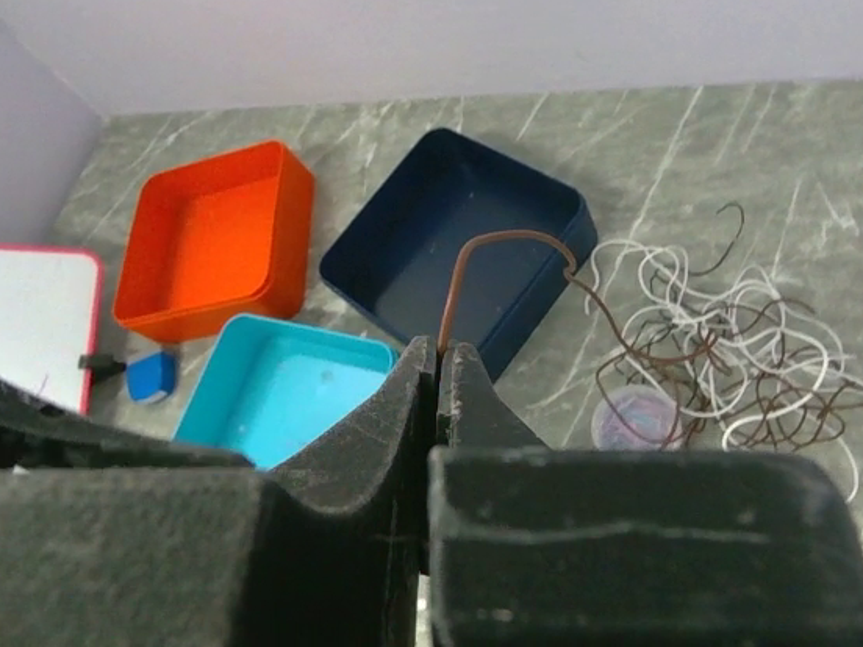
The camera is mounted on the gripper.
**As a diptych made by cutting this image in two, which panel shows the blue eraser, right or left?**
Left

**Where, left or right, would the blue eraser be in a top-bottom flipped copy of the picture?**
Left

